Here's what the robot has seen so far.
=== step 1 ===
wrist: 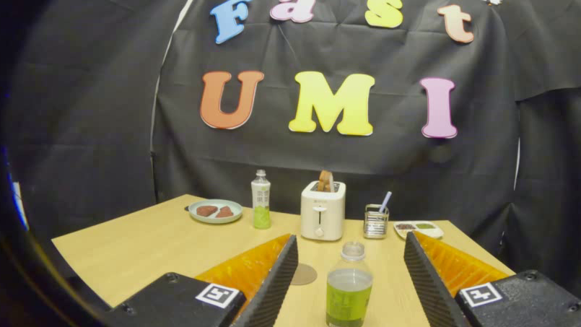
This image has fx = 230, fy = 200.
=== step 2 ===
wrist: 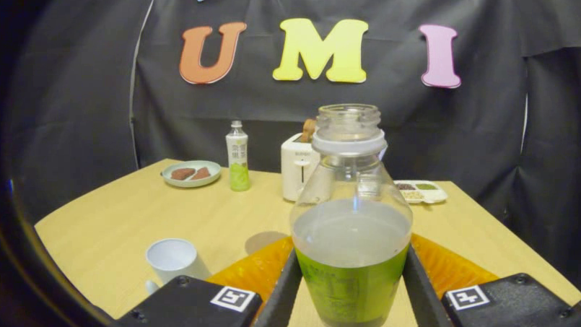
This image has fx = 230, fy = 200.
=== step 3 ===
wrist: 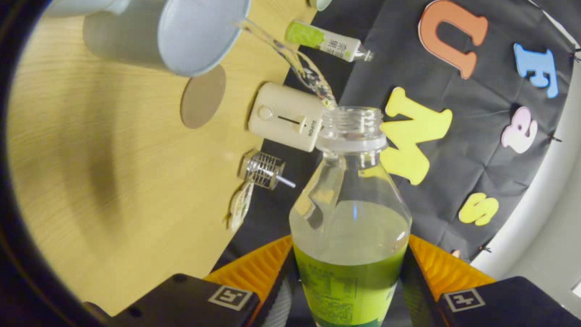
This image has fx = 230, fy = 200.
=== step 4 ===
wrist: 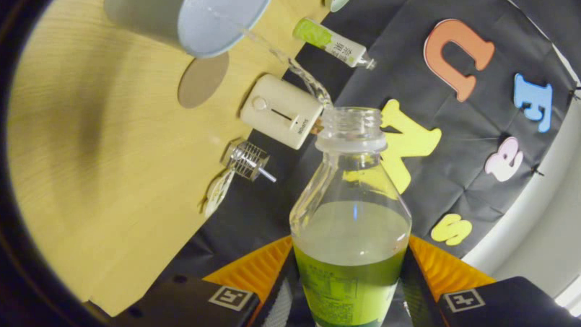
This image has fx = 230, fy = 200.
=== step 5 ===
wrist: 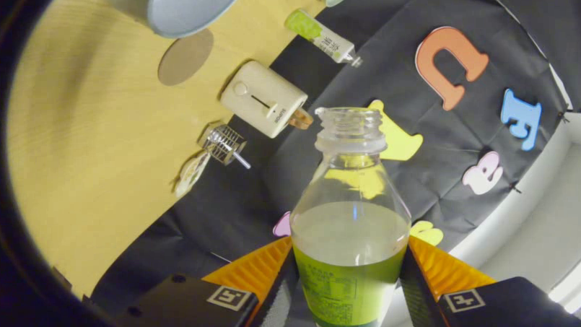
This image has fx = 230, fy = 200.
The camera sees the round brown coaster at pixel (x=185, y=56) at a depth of 0.315m.
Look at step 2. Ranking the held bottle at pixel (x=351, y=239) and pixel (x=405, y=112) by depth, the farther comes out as pixel (x=405, y=112).
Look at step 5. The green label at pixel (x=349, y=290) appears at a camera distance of 0.093m.
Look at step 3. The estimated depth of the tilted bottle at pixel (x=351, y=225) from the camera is 0.089m.
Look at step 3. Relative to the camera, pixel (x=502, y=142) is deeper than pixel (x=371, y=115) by 0.586m.
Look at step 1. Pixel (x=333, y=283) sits 0.233m from the camera.
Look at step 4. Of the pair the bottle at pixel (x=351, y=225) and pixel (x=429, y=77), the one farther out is pixel (x=429, y=77).
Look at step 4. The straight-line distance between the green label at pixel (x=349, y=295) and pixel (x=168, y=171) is 0.414m.
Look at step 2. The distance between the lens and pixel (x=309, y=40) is 0.715m.
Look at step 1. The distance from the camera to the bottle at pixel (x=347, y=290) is 0.222m.
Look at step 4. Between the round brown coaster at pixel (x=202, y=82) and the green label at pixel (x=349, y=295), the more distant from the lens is the round brown coaster.
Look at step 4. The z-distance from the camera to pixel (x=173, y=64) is 0.236m.
